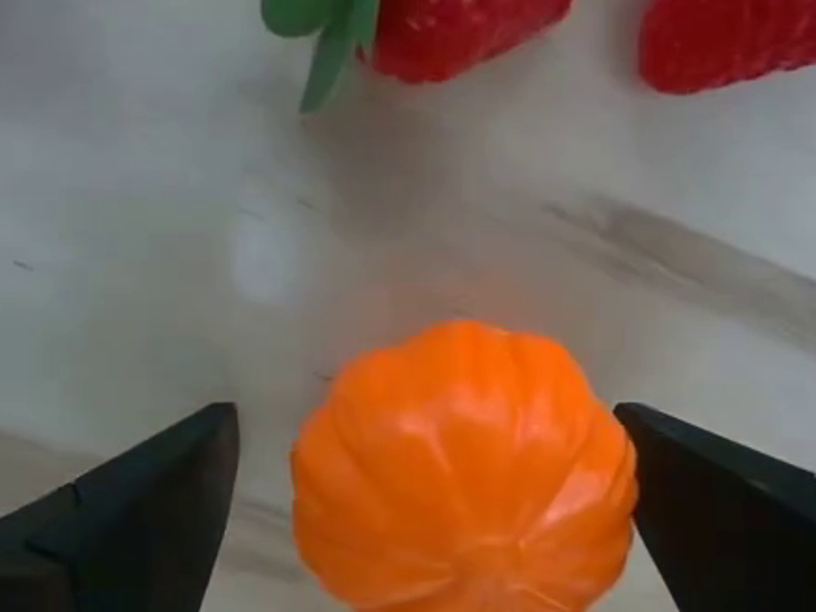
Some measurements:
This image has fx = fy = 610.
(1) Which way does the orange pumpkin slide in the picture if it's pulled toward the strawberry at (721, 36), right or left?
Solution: right
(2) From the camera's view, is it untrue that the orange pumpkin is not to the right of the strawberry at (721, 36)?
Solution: no
